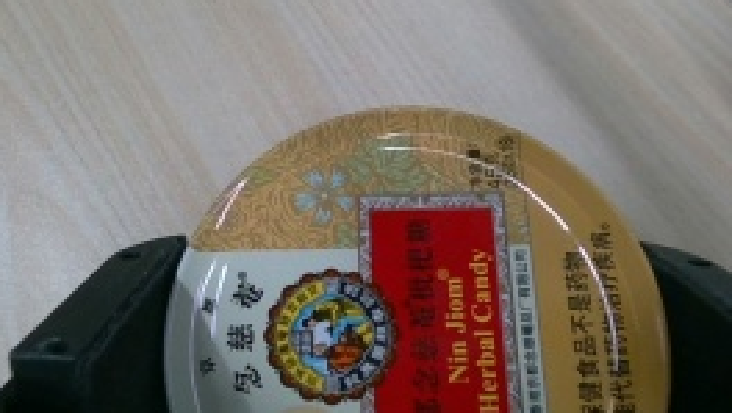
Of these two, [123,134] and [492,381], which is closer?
[492,381]

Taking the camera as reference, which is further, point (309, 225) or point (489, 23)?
point (489, 23)

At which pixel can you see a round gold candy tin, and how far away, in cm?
(420,339), 7.3 cm

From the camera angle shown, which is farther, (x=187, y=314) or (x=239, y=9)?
(x=239, y=9)

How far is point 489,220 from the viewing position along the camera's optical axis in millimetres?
77

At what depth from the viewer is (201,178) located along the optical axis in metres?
0.128

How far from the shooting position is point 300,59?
0.138m

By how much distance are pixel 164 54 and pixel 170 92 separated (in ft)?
0.034

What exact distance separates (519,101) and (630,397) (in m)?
0.078

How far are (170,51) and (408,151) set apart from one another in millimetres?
83

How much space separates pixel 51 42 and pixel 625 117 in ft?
0.432

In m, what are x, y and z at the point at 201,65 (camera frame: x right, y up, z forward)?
(-0.038, 0.032, 0.137)

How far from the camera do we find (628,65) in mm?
138

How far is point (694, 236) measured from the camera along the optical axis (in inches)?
4.94

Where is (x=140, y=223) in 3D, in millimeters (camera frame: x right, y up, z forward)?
(-47, -4, 125)

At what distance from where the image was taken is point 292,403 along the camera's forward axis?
7.1cm

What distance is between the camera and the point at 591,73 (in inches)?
5.41

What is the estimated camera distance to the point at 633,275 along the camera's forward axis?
0.251 feet
